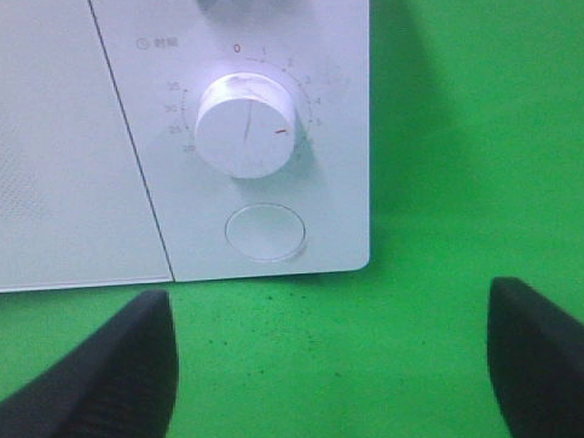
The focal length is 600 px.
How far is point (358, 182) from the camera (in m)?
0.259
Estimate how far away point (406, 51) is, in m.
0.506
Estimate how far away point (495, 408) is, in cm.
11.0
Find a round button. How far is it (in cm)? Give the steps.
Position in the image: (265, 231)
Opposite edges: (226, 232), (305, 232)
Apparent span = 305 − 226 = 79 px
Physical span ≈ 3.6 cm
Depth = focal length × physical span ÷ apparent span = 600 × 3.6 ÷ 79 = 27.3 cm
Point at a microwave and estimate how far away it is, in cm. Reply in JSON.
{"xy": [152, 62], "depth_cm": 21.8}
